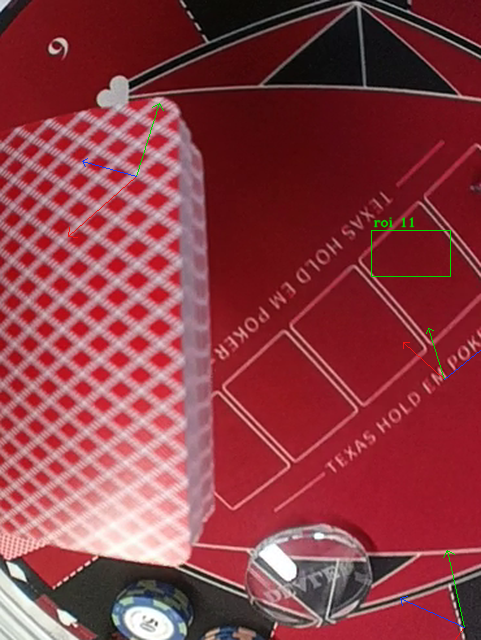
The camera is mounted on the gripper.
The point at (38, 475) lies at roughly 5 centimetres from the camera.
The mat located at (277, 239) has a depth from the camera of 17 centimetres.
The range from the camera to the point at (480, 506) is 17 centimetres.
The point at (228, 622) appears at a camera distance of 20 centimetres.
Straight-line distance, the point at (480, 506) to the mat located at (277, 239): 15 centimetres.
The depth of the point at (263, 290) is 17 centimetres.
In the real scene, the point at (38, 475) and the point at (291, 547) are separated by 16 centimetres, point to point.
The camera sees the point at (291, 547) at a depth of 18 centimetres.
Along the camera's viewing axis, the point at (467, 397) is 17 centimetres out.
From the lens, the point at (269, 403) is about 18 centimetres away.
